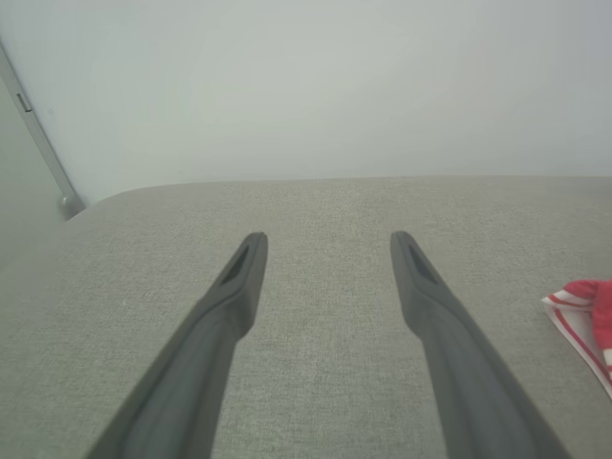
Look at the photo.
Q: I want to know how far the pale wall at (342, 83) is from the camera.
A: 57 centimetres
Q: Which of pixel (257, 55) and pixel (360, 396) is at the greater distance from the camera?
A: Pixel (257, 55)
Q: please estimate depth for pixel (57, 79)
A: 65 centimetres
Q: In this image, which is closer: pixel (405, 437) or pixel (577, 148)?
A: Pixel (405, 437)
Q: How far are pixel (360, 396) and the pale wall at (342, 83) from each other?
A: 54 centimetres
